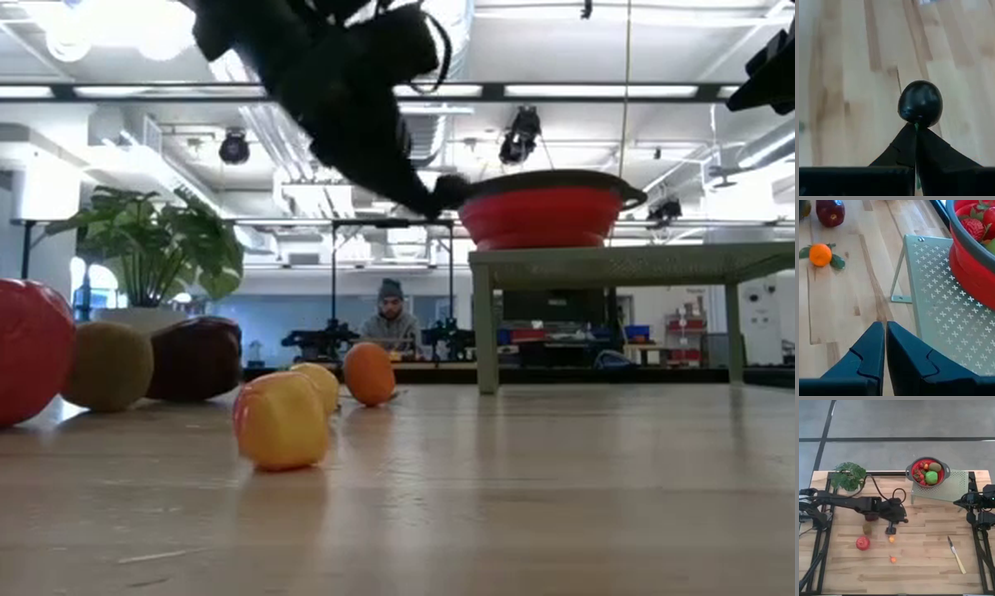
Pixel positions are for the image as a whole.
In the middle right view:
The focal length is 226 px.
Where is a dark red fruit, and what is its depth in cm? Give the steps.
Position in the image: (829, 209)
Edges: (816, 211), (844, 211)
Apparent size = 844 - 816 = 28 px
Physical size ≈ 6.2 cm
Distance = focal length × physical size / apparent size = 226 × 6.2 / 28 = 50.0 cm
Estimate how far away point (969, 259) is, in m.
0.214
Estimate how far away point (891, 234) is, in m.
0.538
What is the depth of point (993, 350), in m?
0.219
